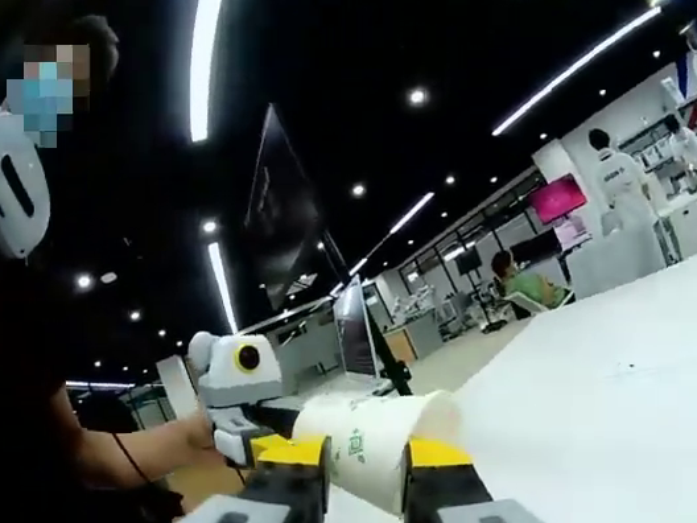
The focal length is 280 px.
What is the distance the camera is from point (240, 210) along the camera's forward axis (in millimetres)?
2914

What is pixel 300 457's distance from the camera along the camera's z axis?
0.282ft

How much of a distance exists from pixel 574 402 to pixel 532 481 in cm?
19.5

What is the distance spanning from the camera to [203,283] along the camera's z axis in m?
3.92

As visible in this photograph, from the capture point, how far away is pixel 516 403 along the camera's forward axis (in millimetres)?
446

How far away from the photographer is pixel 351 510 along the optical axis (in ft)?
1.11

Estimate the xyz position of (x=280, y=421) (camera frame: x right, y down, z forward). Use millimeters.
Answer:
(-65, 146, 221)

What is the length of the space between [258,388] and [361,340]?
431 mm

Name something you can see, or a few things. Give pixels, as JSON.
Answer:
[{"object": "paper cup", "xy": [368, 445]}, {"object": "table", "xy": [626, 399]}]

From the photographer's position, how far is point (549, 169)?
3725 mm

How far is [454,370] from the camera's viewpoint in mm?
3113

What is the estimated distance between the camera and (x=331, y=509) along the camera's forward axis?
362 mm

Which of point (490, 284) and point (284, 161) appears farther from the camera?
point (490, 284)

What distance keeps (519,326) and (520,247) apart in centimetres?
150.3

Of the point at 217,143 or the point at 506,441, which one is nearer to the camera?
the point at 506,441

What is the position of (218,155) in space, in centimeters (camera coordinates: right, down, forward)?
(-109.3, -93.0, 206.2)

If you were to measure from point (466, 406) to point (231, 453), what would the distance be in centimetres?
60.4

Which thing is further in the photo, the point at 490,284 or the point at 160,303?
the point at 490,284
